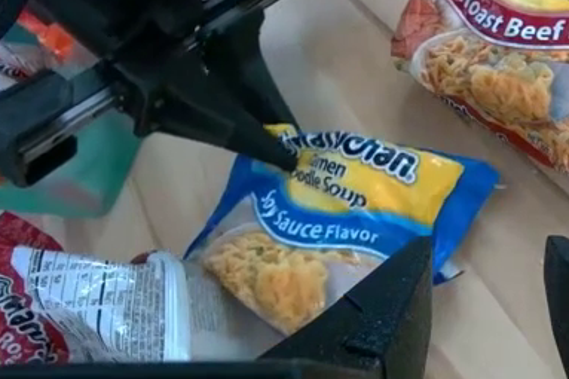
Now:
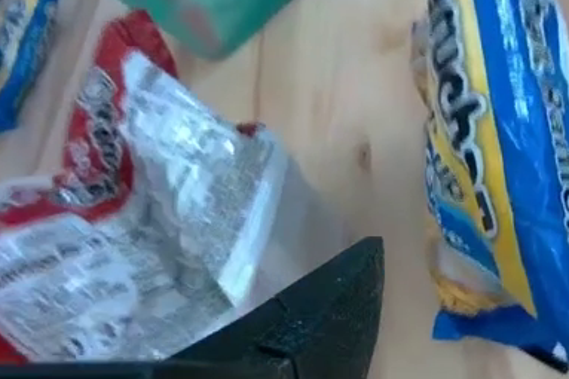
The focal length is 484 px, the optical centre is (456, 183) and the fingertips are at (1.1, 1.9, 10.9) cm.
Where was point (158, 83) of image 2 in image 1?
[43, 261]
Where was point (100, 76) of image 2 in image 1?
out of view
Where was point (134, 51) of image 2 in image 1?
[14, 247]
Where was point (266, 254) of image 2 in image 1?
[195, 341]
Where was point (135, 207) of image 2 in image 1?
[78, 360]
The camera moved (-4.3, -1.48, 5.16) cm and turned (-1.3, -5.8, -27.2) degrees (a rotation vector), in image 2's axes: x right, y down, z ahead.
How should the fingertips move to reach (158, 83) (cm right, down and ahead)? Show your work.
Same point in image 1: (43, 261)
Lens distortion: small, but the point shifts too little to triangulate reliably
Depth by eye ≈ 15.1 cm
Right of the camera = (x - centre x) × depth / focal length = (158 - 456) × 15.1 / 484 = -9.3 cm
Down from the camera = (y - centre y) × depth / focal length = (83 - 183) × 15.1 / 484 = -3.1 cm
Offset = (right, down, depth) - fingertips = (-9.3, -3.1, 15.1) - (1.1, 1.9, 10.9) = (-10.4, -5.0, 4.2) cm
If I closed now, would that point be between the fingertips? no
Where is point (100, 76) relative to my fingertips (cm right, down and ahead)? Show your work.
Same point in image 1: out of view, so can't triangulate
Depth by eye ≈ 15.5 cm
Right of the camera ≈ -11.6 cm
Down from the camera ≈ -3.5 cm
Offset = (right, down, depth) - fingertips = (-11.6, -3.5, 15.5) - (1.1, 1.9, 10.9) = (-12.7, -5.4, 4.6) cm
If I closed now, would that point be between the fingertips? no
